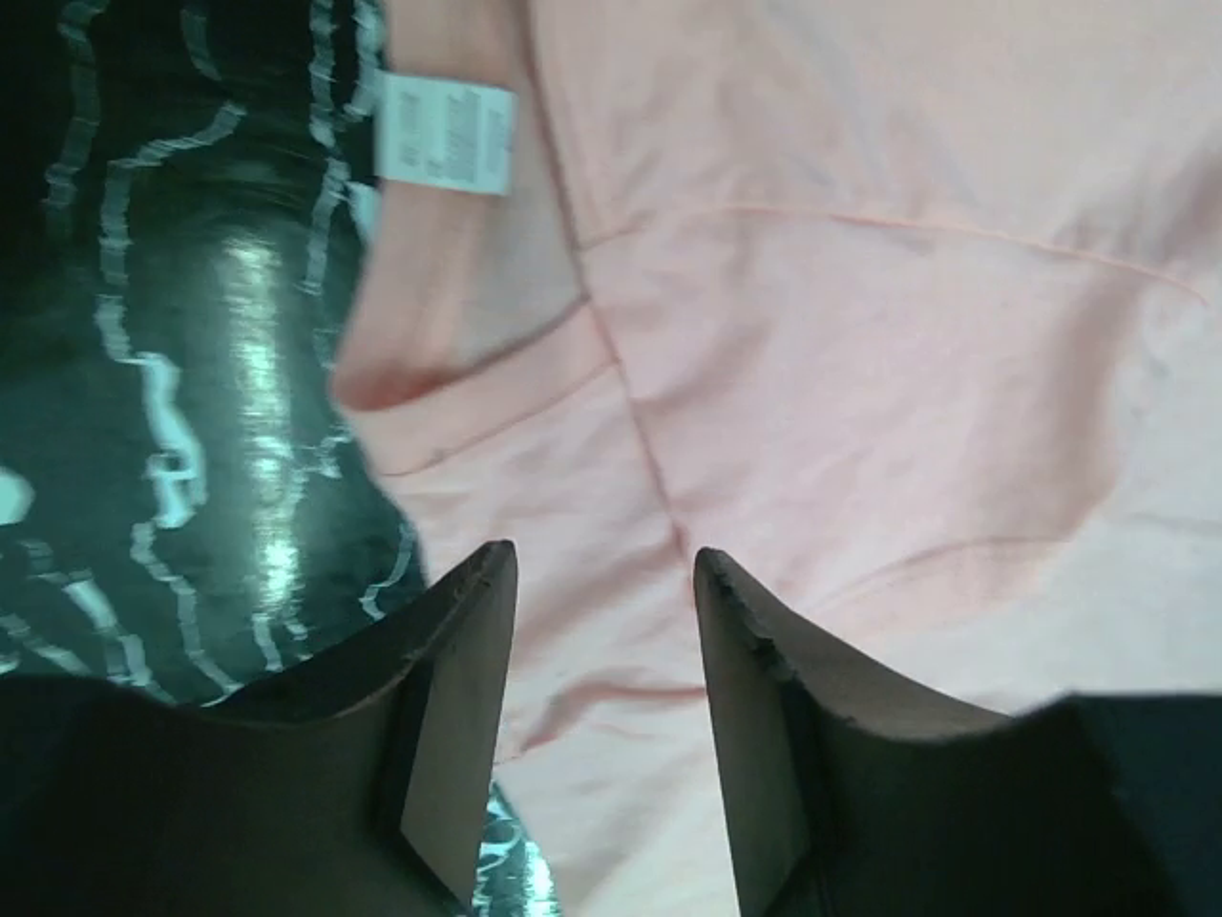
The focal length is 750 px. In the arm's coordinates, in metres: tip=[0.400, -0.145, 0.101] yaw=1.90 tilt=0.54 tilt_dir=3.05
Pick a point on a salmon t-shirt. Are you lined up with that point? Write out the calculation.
Salmon t-shirt: at (833, 297)
Going straight down, the gripper lands at: (539, 424)
Error right in the picture ≈ 0.094 m
Error up in the picture ≈ 0.037 m
Picture right, in the arm's axes = (cos(yaw), sin(yaw)) = (cos(1.90), sin(1.90)) = (-0.323, 0.946)
Picture up, in the arm's axes = (-sin(yaw), cos(yaw)) = (-0.946, -0.323)
Move = error right · picture right + error up · picture up = 0.094 · (-0.323, 0.946) + 0.037 · (-0.946, -0.323) = (-0.065, 0.077) m
Goal = tip + move = (0.400, -0.145) + (-0.065, 0.077) = (0.335, -0.068) m
Length of the move = √((-0.065)² + 0.077²) = 0.101 m
Lined up (within 0.02 m)? 0.101 ≥ 0.02, so no
